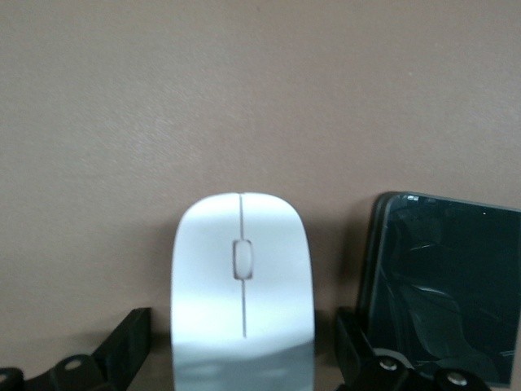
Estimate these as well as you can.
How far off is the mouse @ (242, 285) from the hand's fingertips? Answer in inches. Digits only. 1.9
